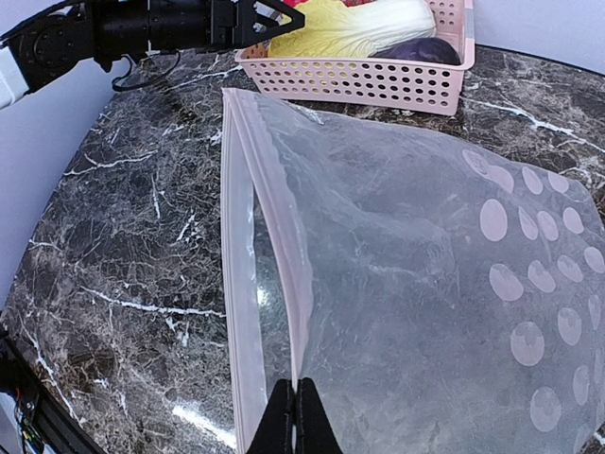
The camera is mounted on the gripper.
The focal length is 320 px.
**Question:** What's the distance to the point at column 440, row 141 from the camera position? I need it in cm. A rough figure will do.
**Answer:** 33 centimetres

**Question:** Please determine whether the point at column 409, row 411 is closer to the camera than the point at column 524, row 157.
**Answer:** yes

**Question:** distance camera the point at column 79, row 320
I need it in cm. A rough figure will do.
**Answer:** 39 centimetres

